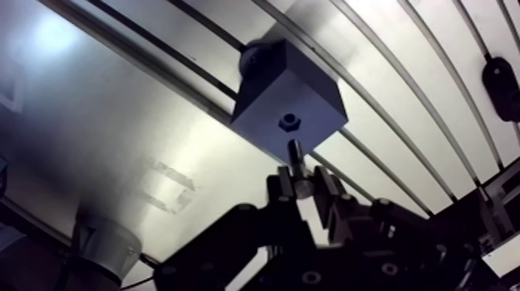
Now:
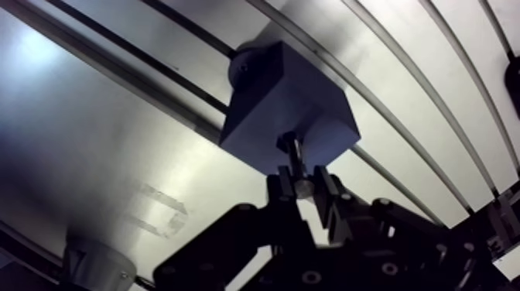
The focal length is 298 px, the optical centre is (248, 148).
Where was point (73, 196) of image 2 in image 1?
[88, 173]
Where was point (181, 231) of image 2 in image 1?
[188, 207]
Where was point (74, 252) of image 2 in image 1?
[84, 229]
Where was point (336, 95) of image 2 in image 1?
[330, 87]
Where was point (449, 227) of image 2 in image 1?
[434, 213]
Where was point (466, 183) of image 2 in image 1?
[449, 171]
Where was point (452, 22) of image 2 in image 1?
[433, 26]
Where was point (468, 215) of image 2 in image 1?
[452, 202]
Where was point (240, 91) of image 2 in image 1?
[248, 80]
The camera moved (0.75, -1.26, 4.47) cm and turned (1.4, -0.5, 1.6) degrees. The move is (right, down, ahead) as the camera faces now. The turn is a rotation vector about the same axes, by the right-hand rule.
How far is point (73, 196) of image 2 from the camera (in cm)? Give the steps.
In image 1: (88, 173)
Lens distortion: too large to triangulate
Estimated depth ≈ 37.7 cm
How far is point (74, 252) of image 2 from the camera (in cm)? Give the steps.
In image 1: (84, 229)
Lens distortion: too large to triangulate
Estimated depth ≈ 43.3 cm
